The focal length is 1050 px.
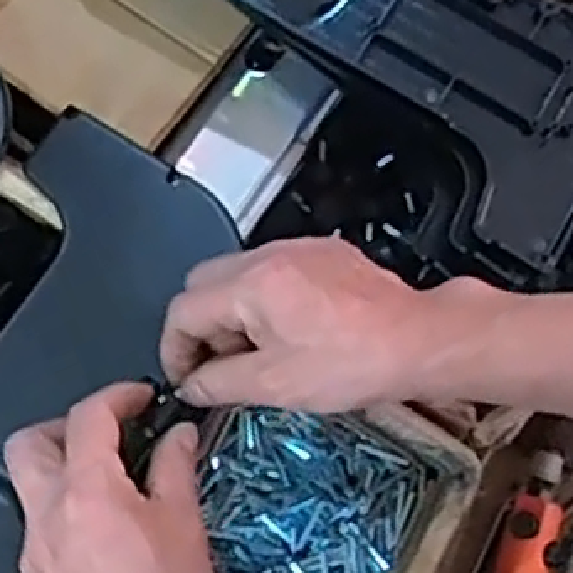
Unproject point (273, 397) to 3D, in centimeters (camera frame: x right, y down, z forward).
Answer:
(-0.7, 5.5, 52.9)

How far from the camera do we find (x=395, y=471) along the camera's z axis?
70.0 cm

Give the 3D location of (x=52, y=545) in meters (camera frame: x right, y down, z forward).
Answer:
(-0.109, 0.120, 0.497)

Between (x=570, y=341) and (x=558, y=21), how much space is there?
303 mm

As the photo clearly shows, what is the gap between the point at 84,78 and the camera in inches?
28.46

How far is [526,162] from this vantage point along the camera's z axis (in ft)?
2.222

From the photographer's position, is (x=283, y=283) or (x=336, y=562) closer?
(x=283, y=283)

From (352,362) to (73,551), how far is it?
0.155m

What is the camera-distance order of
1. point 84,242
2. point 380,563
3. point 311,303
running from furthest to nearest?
point 380,563
point 84,242
point 311,303

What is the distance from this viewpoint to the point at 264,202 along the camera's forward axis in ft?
2.461

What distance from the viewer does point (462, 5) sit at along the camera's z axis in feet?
2.285

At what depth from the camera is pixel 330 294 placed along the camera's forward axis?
0.503m

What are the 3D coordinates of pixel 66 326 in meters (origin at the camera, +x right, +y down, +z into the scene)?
(-0.128, 0.023, 0.611)

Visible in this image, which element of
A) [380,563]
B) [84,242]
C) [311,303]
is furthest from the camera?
[380,563]

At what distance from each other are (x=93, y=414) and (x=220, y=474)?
0.217m

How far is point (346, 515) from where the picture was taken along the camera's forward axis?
2.314ft

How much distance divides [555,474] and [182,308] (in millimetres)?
375

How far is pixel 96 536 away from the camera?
1.594 ft

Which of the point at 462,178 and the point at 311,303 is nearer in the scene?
the point at 311,303

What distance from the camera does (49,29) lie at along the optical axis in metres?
0.724

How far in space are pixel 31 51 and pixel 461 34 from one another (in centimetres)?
29.6

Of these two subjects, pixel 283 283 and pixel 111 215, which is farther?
pixel 111 215

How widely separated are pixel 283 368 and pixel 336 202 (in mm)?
254
